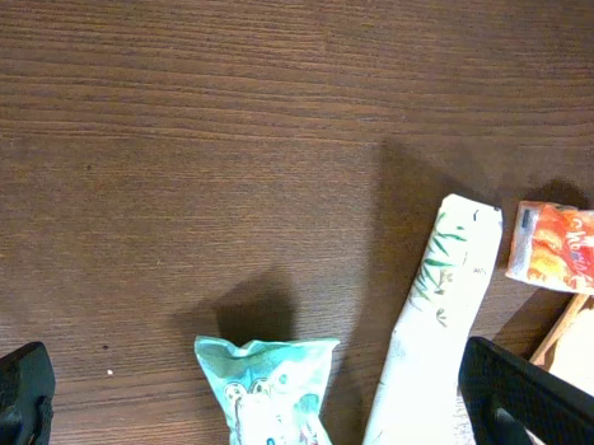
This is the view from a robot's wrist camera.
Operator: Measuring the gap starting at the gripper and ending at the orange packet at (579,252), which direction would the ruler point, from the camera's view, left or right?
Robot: Right
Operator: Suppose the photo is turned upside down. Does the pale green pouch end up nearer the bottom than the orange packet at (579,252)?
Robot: No
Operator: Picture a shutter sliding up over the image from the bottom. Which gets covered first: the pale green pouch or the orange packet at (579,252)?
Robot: The pale green pouch
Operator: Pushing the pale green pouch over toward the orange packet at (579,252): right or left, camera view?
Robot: Right
